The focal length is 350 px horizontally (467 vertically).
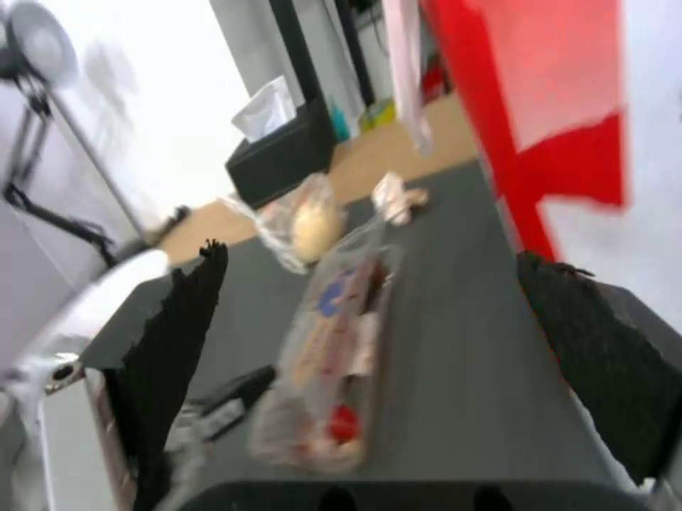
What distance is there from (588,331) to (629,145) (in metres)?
0.078

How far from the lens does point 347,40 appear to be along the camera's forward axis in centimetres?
139.6

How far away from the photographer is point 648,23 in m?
0.115

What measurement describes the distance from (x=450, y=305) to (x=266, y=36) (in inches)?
31.10

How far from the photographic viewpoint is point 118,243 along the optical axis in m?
1.081

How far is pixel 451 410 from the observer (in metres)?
0.271

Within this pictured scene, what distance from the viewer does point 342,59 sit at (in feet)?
4.798

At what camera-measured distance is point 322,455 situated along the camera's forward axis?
286 mm

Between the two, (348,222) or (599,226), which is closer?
(599,226)

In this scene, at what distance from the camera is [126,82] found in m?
0.868

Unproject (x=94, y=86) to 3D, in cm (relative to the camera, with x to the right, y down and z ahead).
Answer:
(-64.1, -32.8, 88.9)

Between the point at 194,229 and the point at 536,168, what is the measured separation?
832 millimetres

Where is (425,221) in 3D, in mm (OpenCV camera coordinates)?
(108, -32, 448)

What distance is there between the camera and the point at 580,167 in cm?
14.7

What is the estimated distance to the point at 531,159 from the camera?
0.556 feet

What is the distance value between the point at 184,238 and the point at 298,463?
26.44 inches

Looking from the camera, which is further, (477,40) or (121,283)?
(121,283)

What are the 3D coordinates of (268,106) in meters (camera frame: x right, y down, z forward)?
(-0.157, -0.239, 0.740)

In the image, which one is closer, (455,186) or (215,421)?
(215,421)

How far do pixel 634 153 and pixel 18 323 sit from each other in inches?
55.18

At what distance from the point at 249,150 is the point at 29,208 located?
60.8cm

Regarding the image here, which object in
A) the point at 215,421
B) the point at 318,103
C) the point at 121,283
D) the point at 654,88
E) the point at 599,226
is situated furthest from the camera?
the point at 318,103

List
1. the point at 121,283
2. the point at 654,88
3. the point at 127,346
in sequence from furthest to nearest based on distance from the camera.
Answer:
1. the point at 121,283
2. the point at 654,88
3. the point at 127,346
